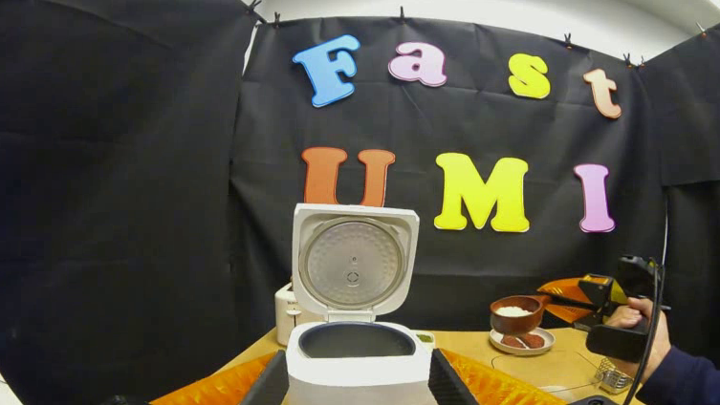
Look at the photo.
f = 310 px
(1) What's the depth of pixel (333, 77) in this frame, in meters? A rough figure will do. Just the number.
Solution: 1.05
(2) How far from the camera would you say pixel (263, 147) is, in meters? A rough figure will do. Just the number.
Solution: 1.00
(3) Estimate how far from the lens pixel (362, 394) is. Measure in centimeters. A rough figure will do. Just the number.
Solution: 27
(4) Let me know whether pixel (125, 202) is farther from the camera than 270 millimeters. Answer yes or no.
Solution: yes
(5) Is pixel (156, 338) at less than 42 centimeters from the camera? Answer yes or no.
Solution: no
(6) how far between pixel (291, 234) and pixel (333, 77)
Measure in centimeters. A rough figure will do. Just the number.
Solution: 66
